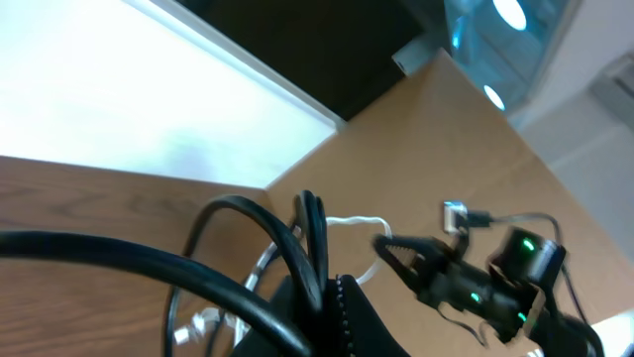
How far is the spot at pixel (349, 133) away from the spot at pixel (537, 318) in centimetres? 79.4
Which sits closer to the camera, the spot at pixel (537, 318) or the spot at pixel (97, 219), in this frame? spot at pixel (537, 318)
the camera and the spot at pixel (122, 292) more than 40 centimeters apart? Yes
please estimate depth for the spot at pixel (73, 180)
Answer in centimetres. 61.2
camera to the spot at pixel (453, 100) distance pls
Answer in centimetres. 92.1
